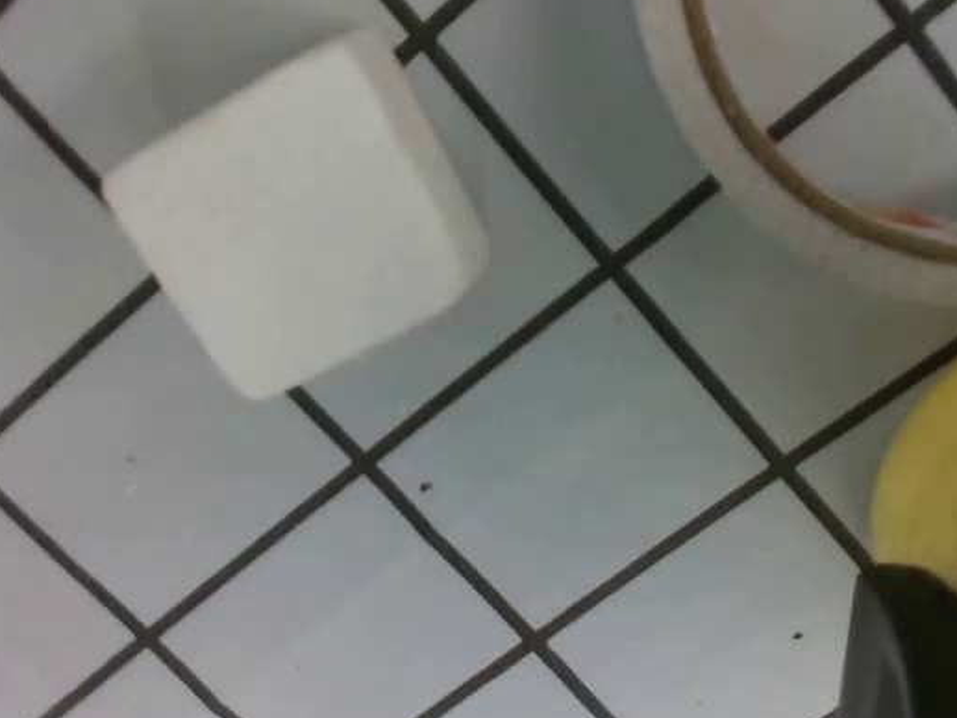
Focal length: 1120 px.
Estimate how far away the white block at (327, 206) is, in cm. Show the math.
Actual size ≈ 3.7 cm
Endpoints: (165, 292), (441, 147)
Size in the image = √((441 − 165)² + (292 − 147)²) = 312 px
Distance from the camera = focal length × actual size ÷ size in the image = 1120 × 3.7 ÷ 312 = 13.3 cm
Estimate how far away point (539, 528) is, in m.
0.173
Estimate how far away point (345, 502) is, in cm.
17.4
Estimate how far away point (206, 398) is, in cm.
17.1
